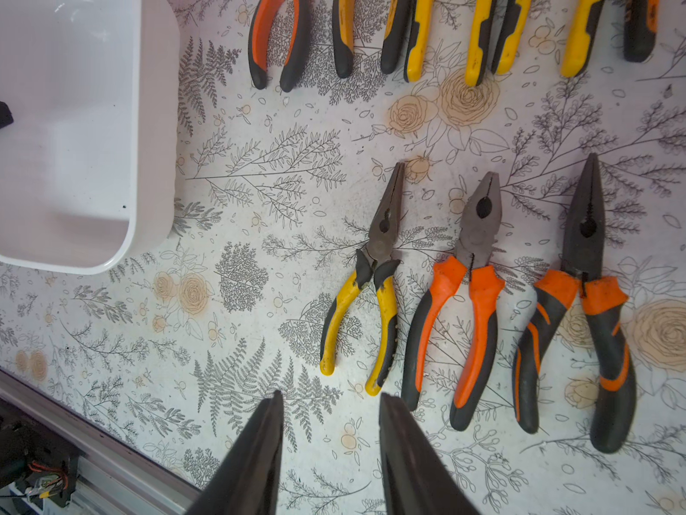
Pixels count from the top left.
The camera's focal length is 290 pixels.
**Question:** Based on the hand-eye camera, up or down to aim at the orange-and-black pliers located at 292,61?
**Answer:** The answer is up.

**Question:** Exercise: find the lateral displacement from the fingertips to the glossy white storage box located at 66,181. Measure in inches.
**Answer:** Close to 10.9 in to the left.

**Question:** How far forward of the tool tip is the glossy white storage box, along the tool axis (inches)?
**Answer:** Close to 9.3 in.

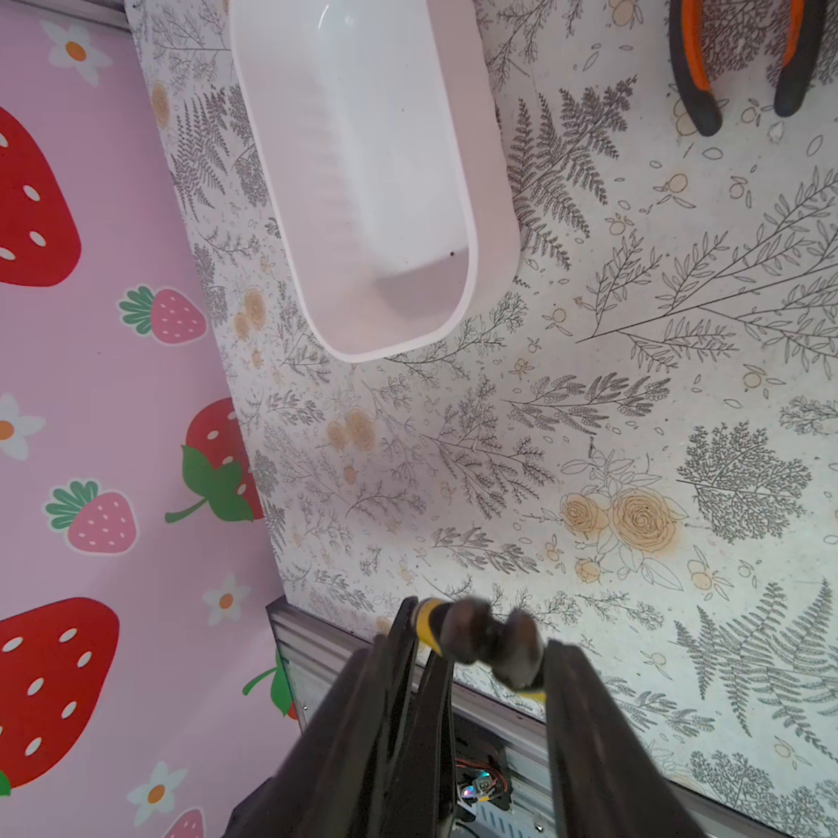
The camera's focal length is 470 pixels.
**Question:** Based on the hand-eye camera, up or down to aim at the glossy white storage box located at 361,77?
**Answer:** The answer is up.

**Question:** Exercise: find the lateral displacement from the fingertips to the glossy white storage box. Measure in inches.
**Answer:** Close to 2.9 in to the left.

**Question:** How far forward of the tool tip is the glossy white storage box, along the tool axis (inches)?
**Answer:** Close to 13.3 in.

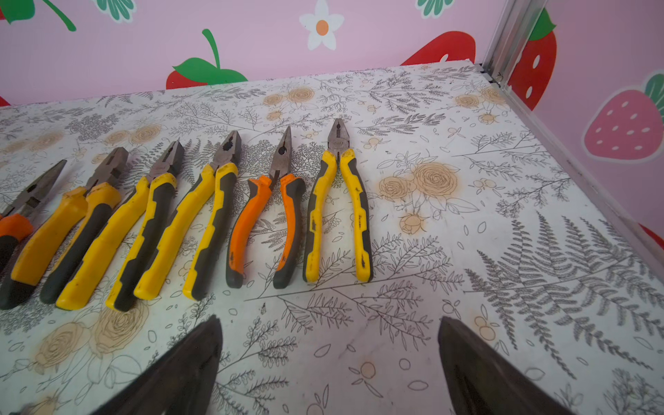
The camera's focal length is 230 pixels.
**Question:** Exercise: find the lateral displacement from the fingertips to the pliers located at 261,185. Measure in inches.
**Answer:** Close to 2.4 in to the left.

**Question:** How far forward of the tool tip is the pliers located at 261,185, along the tool axis (inches)?
**Answer:** Close to 5.3 in.

